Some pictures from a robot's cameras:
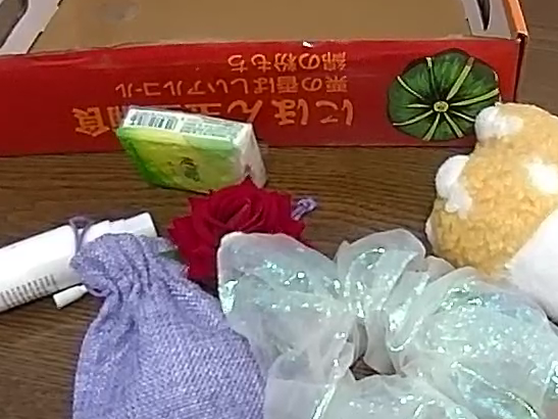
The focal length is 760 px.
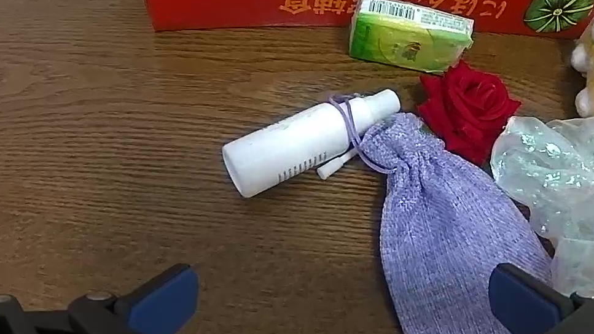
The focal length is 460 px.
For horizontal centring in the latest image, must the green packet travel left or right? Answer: left
